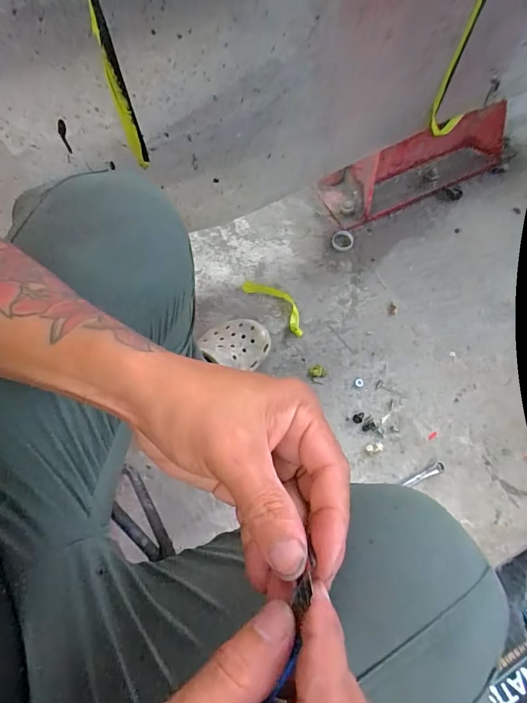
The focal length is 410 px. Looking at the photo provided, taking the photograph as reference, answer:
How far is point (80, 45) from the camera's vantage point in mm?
375

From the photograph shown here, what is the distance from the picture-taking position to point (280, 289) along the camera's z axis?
815mm

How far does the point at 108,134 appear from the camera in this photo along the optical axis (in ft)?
1.551

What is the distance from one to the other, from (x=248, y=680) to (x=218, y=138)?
21.27 inches

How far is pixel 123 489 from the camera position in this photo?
682 mm

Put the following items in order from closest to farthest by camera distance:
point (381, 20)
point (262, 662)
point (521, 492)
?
point (262, 662), point (381, 20), point (521, 492)

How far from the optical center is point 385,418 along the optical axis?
721mm

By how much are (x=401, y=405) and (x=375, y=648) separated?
0.560 metres

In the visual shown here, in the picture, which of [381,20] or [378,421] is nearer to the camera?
[381,20]

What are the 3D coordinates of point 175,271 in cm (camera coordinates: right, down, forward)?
(-7.3, -6.7, 33.7)

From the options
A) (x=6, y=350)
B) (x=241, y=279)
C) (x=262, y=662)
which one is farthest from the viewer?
(x=241, y=279)

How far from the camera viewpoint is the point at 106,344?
219 mm

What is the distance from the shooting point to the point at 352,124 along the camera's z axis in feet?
2.209

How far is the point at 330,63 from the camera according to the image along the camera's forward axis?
572 millimetres

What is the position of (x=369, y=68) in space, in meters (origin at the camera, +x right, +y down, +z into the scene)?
(0.155, -0.414, 0.598)

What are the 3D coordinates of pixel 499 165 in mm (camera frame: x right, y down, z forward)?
(523, -413, 905)

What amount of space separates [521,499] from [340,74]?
2.367 feet

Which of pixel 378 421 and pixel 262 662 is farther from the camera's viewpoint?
pixel 378 421

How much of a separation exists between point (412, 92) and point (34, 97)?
54.6 centimetres

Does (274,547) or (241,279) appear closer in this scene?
(274,547)

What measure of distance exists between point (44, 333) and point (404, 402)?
2.097ft

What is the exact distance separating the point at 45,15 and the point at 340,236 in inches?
24.26

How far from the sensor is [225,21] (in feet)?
1.325
